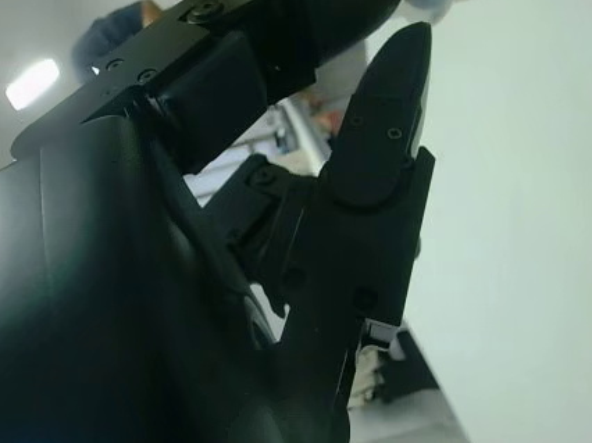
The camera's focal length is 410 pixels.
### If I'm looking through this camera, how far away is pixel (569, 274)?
approx. 27.3 centimetres

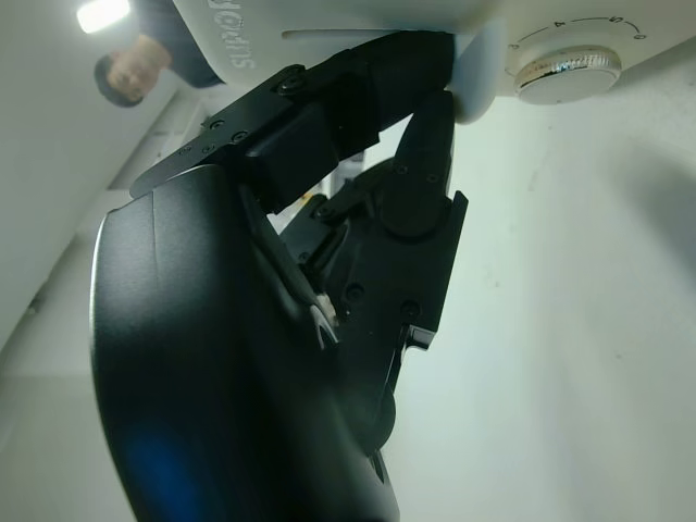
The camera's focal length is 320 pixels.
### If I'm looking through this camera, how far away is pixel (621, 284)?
approx. 9.9 centimetres

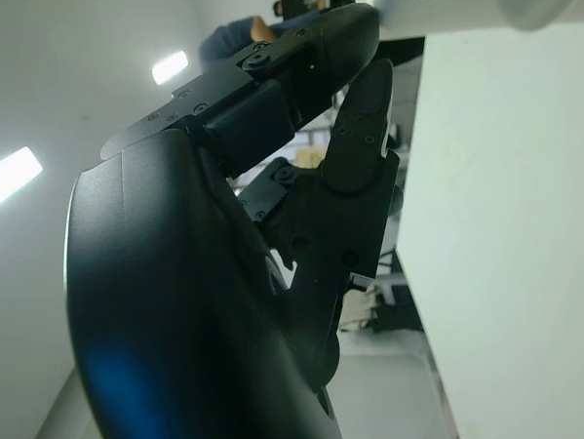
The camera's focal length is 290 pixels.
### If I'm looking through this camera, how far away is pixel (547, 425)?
approx. 27.9 centimetres

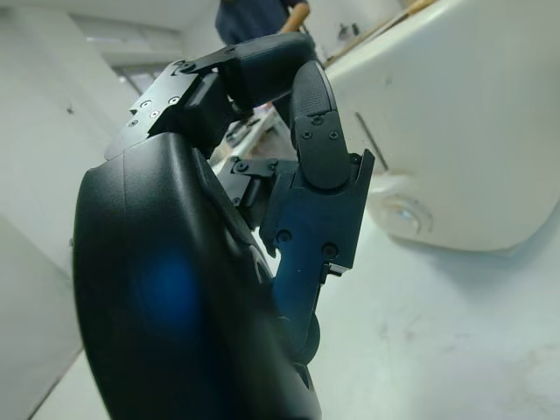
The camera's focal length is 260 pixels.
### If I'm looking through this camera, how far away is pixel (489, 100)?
approx. 13.2 centimetres

